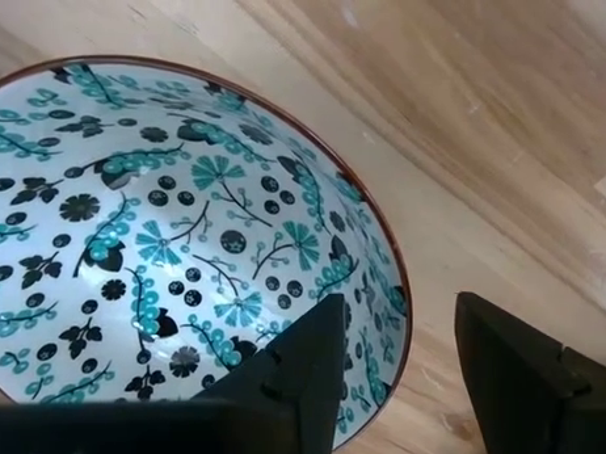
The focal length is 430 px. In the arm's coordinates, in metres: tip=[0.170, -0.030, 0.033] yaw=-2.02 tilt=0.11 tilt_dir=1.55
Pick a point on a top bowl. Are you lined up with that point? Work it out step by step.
Top bowl: pixel (156, 221)
Where the gripper would land: (405, 309)
Error right in the picture ≈ -0.083 m
Error up in the picture ≈ 0.009 m
Picture right, in the arm's axes = (cos(yaw), sin(yaw)) = (cos(-2.02), sin(-2.02)) = (-0.434, -0.901)
Picture up, in the arm's axes = (-sin(yaw), cos(yaw)) = (0.901, -0.434)
Move = error right × picture right + error up × picture up = -0.083 × (-0.434, -0.901) + 0.009 × (0.901, -0.434) = (0.044, 0.071) m
Goal = tip + move = (0.170, -0.030) + (0.044, 0.071) = (0.214, 0.041) m
Length of the move = √(0.044² + 0.071²) = 0.084 m
Lined up (within 0.02 m)? 0.084 ≥ 0.02, so no
